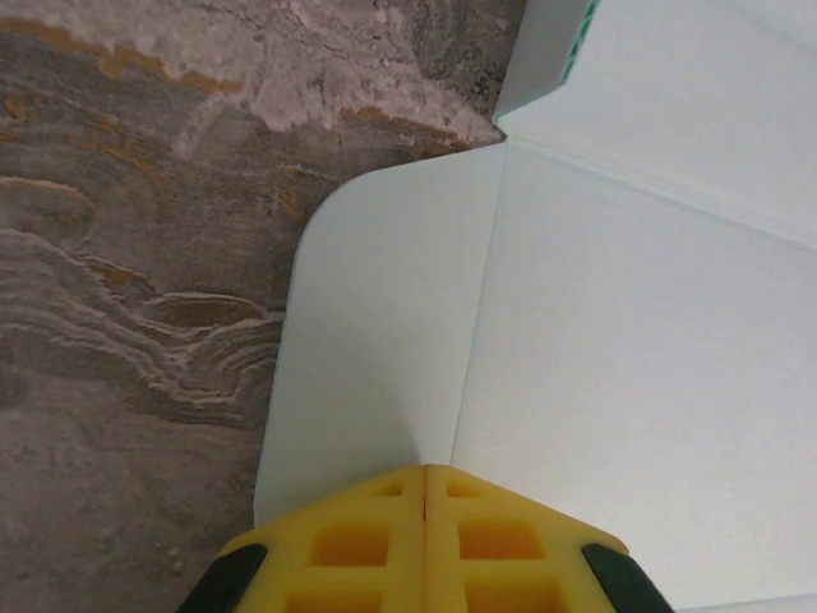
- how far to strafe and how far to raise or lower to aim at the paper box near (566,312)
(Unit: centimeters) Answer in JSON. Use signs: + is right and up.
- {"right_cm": 3.0, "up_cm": 2.5}
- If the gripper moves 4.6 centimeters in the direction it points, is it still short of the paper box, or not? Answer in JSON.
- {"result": false}
